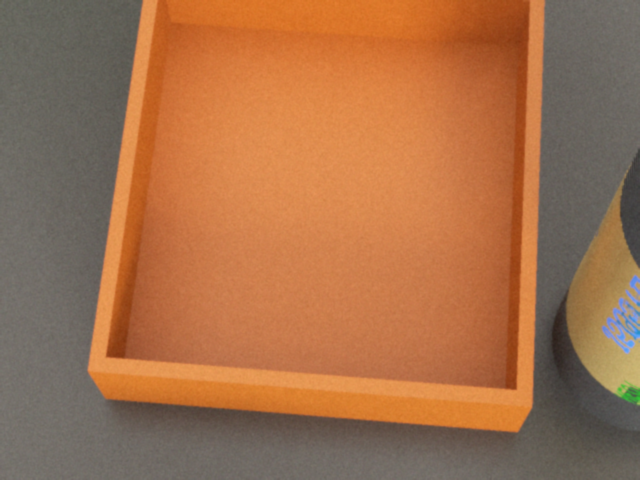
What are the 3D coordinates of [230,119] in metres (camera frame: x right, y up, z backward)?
(-0.041, 0.055, -0.620)

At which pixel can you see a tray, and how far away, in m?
(328, 211), 0.604 m

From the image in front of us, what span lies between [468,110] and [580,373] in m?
0.139

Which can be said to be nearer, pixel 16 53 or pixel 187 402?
pixel 187 402

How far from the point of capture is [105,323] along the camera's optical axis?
54.3 cm

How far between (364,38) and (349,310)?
0.134 metres

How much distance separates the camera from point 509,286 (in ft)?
1.932

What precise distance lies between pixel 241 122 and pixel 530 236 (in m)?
0.148

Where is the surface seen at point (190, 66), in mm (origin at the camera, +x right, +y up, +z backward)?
(-60, 81, -630)

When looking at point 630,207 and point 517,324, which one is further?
point 517,324

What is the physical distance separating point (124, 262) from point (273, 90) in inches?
4.58

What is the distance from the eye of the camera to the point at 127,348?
0.582 meters

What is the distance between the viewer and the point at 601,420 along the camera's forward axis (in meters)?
0.572

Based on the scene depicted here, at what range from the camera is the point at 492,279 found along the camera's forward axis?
0.592m

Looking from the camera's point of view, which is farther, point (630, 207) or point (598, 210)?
point (598, 210)

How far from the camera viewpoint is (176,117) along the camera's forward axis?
62.1 cm

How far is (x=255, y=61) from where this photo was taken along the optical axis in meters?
0.631

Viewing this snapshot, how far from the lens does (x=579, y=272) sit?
0.525m
